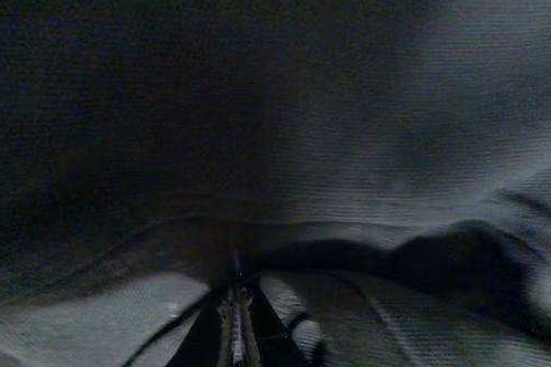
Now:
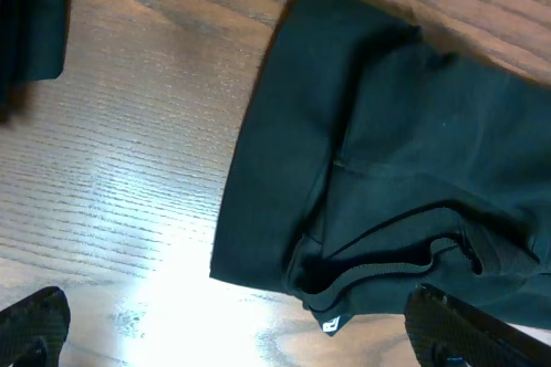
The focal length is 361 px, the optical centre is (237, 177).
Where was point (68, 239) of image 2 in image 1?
out of view
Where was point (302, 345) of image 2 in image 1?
out of view
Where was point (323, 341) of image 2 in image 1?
out of view
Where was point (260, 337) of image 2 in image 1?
out of view
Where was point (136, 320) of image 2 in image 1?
out of view
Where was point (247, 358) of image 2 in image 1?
out of view
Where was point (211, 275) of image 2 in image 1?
out of view
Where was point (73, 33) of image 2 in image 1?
out of view
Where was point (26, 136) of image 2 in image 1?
out of view
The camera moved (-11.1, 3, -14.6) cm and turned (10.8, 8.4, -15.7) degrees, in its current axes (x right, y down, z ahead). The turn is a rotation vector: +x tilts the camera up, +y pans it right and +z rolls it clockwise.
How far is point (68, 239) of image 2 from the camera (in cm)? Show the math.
Match in image 1: out of view, so can't triangulate
Depth by eye ≈ 25.1 cm
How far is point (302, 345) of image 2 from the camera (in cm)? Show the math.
Match in image 1: out of view, so can't triangulate
Depth by eye ≈ 29.8 cm
